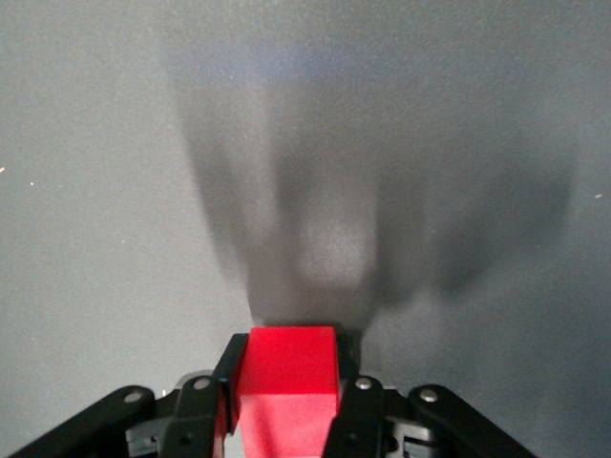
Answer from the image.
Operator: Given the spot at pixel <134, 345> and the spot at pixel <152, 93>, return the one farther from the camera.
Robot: spot at pixel <134, 345>
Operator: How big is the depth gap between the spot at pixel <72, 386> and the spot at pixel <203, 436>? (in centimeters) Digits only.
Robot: 10.5
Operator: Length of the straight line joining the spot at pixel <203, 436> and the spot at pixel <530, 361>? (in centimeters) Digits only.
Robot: 13.6
